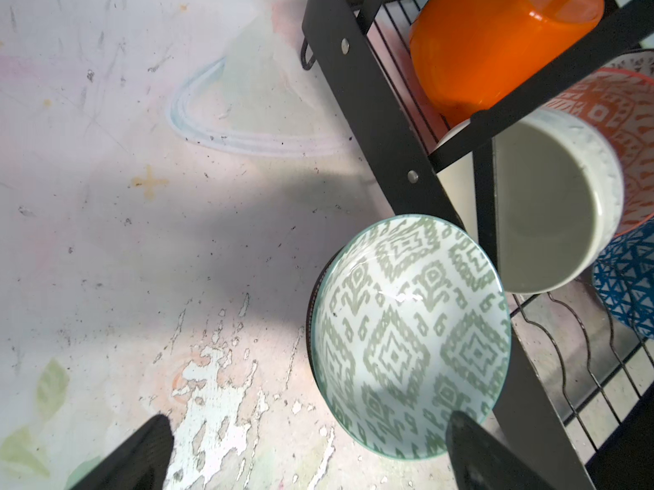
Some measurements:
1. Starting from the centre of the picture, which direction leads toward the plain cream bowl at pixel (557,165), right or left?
right
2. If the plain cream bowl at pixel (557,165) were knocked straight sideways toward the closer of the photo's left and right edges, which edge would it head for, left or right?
right
